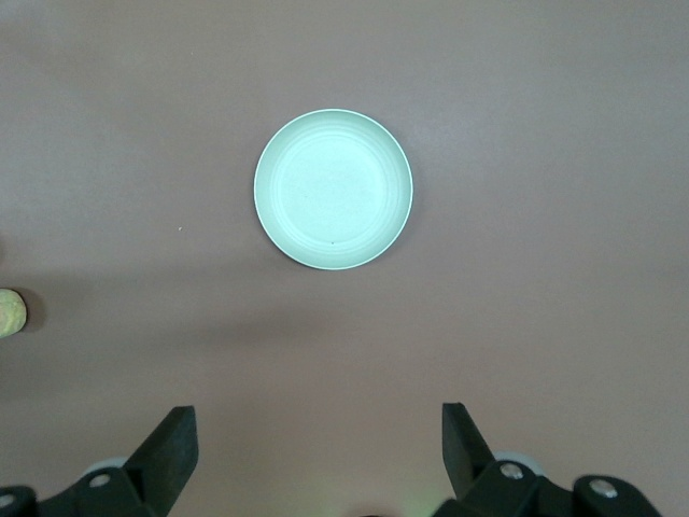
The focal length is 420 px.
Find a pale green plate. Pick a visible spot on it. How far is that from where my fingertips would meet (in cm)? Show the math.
Where the fingertips would meet: pixel (319, 412), depth ≈ 16.4 cm
Pale green plate: pixel (334, 189), depth ≈ 60.6 cm
Ahead = object depth − fingertip depth = 60.6 − 16.4 = 44.2 cm
Right of the fingertips ≈ -0.8 cm
Down from the fingertips ≈ -16.3 cm
Total distance = √(ahead² + right² + down²) = √(44.2² + (-0.8)² + (-16.3)²) = 47.1 cm
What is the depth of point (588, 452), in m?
0.69
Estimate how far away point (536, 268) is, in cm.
63.3
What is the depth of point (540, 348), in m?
0.65
